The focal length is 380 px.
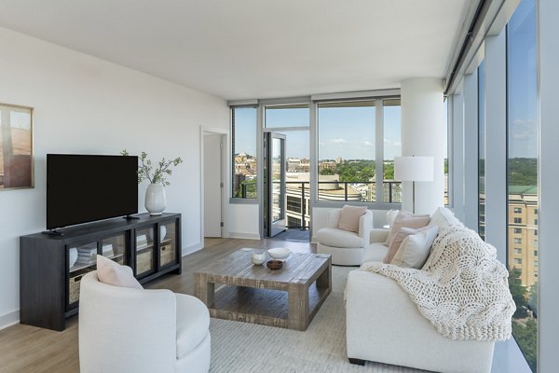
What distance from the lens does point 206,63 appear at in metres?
4.50

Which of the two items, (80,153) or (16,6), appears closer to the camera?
(16,6)

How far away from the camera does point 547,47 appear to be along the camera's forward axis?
164cm

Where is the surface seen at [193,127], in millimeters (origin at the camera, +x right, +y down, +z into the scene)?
(-1373, -943, 6004)

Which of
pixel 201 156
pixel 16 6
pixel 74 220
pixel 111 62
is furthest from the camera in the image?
pixel 201 156

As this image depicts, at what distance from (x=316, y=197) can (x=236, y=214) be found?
5.24 ft

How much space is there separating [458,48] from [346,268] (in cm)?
287

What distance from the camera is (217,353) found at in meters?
2.69

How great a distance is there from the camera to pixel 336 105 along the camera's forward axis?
6609 mm

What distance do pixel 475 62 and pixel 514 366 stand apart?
9.34ft

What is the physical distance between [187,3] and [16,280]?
281 centimetres

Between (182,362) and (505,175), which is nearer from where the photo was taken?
(182,362)

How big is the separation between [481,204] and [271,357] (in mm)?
3182

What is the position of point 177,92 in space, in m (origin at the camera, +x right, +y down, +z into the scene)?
(-1.52, -1.39, 5.61)

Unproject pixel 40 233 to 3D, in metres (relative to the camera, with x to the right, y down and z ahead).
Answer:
(-2.17, 0.43, 3.43)

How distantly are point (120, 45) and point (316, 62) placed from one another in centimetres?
216

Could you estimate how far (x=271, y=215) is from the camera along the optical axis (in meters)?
7.38

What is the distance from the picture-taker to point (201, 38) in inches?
142

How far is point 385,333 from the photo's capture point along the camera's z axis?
2410 mm

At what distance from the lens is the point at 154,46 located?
150 inches

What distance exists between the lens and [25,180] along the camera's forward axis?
343 centimetres

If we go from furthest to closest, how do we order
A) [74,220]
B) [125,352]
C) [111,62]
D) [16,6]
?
[111,62] → [74,220] → [16,6] → [125,352]

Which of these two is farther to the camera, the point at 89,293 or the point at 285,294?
the point at 285,294
